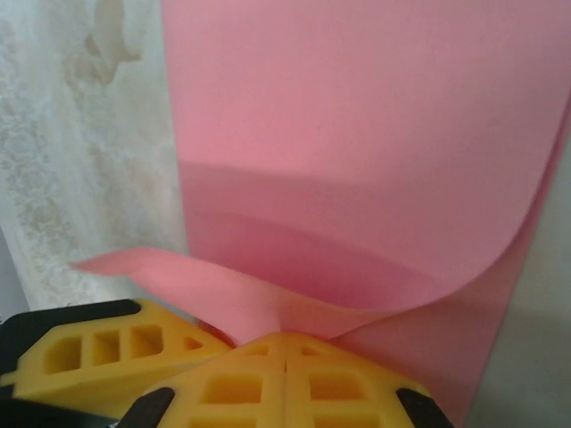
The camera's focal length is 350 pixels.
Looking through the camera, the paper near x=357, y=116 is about 7 cm away.
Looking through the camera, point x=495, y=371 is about 6 cm away.
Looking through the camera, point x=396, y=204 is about 7 cm away.
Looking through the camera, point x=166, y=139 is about 12 cm away.
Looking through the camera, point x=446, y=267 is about 6 cm away.
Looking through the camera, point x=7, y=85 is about 24 cm away.
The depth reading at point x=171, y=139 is 11 cm.
